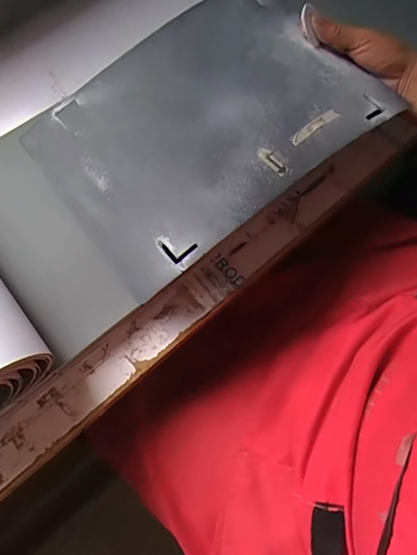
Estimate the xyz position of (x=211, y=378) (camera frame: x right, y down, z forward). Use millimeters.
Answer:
(4, 126, 528)

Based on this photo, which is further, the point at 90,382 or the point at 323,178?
the point at 323,178

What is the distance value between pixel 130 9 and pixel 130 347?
2.026ft

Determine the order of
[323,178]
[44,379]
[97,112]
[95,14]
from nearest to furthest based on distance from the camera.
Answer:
[44,379]
[97,112]
[323,178]
[95,14]

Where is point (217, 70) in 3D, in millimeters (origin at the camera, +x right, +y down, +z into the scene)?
(9, -204, 409)

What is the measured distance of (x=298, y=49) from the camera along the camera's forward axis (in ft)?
1.408

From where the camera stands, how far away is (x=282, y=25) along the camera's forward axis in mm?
439

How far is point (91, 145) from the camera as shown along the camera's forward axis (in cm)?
41.4

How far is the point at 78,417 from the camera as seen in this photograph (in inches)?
15.47

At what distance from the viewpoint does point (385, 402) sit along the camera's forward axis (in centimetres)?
33.5

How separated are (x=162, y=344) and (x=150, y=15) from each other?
2.046 ft

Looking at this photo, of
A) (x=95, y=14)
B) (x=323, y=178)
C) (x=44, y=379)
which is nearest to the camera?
(x=44, y=379)

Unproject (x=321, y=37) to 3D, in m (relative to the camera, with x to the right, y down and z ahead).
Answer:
(0.117, -0.249, 0.434)

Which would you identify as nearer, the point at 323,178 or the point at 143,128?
the point at 143,128

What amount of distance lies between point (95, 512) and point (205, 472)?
741mm

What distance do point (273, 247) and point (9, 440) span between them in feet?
1.047

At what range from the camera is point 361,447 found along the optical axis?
338mm

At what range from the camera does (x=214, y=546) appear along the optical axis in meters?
0.409

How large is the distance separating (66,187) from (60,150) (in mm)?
39

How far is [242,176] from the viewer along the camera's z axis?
38.6 centimetres

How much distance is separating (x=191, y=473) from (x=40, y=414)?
161mm

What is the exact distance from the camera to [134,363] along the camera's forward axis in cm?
41.1

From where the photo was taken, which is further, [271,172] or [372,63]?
[372,63]
